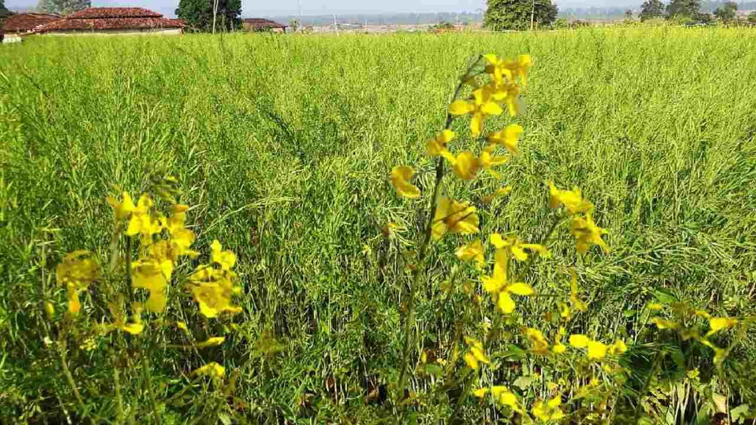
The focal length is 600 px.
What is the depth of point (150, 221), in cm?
20.8
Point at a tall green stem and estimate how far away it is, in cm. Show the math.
Location: (425, 245)
Edge pixels: (401, 396), (479, 58)
Span in pixels = √((479 - 401)² + (396 - 58)²) = 347 px
Physical span ≈ 12.6 cm
Depth = focal length × physical span / span in pixels = 600 × 12.6 / 347 = 21.8 cm
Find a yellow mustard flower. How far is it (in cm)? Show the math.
Location: (76, 277)
Edge pixels: (69, 313), (81, 249)
Span in pixels = √((81 - 69)² + (313 - 249)²) = 65 px
Physical span ≈ 2.3 cm
Depth = focal length × physical span / span in pixels = 600 × 2.3 / 65 = 21.2 cm
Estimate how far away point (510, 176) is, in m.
0.308
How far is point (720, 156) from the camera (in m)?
0.303
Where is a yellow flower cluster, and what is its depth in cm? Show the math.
Location: (501, 242)
Edge pixels: (467, 72), (558, 420)
Span in pixels = √((558 - 467)² + (420 - 72)²) = 360 px
Physical span ≈ 12.9 cm
Depth = focal length × physical span / span in pixels = 600 × 12.9 / 360 = 21.5 cm
